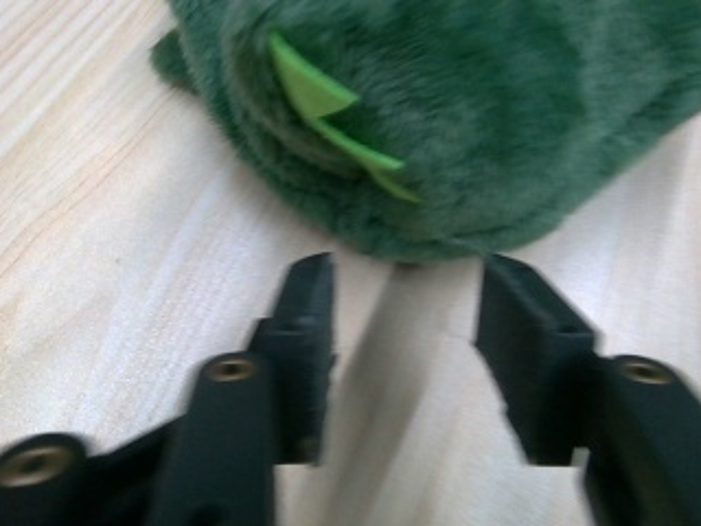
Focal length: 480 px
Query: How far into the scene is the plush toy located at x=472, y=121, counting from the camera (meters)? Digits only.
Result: 0.104
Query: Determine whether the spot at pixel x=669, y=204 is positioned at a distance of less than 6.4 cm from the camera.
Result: no
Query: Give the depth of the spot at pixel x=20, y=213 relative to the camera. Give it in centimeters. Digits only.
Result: 14.1
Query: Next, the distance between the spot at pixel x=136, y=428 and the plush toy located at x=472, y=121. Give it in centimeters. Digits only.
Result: 11.1
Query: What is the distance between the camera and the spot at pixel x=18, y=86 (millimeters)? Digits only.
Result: 157
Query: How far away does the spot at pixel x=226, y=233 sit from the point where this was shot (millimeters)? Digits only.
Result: 142
